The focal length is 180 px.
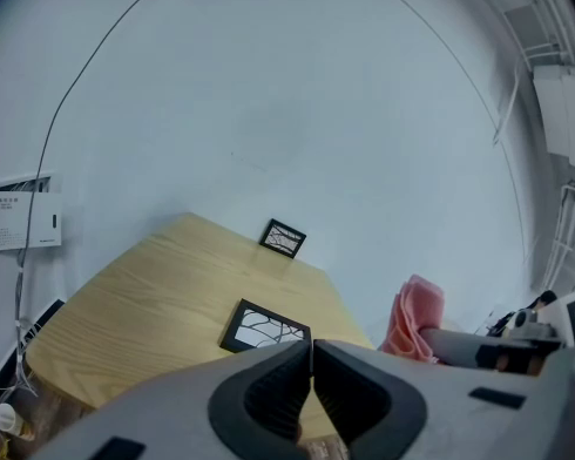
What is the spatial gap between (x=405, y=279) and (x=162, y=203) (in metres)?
1.19

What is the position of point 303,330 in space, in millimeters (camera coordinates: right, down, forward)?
(28, 196, 311)

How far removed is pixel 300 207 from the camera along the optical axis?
650 mm

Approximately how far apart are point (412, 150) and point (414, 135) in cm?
7.0

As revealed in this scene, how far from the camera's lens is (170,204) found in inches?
22.87

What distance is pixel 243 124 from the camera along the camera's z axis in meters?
0.55

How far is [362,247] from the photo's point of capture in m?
0.73

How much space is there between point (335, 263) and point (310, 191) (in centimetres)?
32.5

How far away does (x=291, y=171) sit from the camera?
2.007 feet

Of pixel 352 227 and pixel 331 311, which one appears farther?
pixel 352 227

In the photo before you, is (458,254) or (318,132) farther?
(458,254)

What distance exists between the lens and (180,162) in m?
0.55

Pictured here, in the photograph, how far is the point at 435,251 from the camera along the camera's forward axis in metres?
0.81

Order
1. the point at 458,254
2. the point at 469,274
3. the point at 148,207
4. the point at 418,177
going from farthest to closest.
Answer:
the point at 469,274, the point at 458,254, the point at 418,177, the point at 148,207

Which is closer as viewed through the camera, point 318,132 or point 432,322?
point 432,322

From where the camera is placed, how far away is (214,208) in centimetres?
61.0

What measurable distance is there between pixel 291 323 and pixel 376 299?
2.407 feet

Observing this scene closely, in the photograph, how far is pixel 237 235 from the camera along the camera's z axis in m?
0.63

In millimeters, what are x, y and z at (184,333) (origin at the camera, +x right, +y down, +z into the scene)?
(-144, 137, 203)

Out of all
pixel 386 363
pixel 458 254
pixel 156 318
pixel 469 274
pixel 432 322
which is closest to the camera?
pixel 386 363

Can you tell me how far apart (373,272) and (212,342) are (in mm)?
779

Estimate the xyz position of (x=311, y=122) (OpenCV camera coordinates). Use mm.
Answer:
(76, -376, 571)

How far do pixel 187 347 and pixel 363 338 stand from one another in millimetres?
410
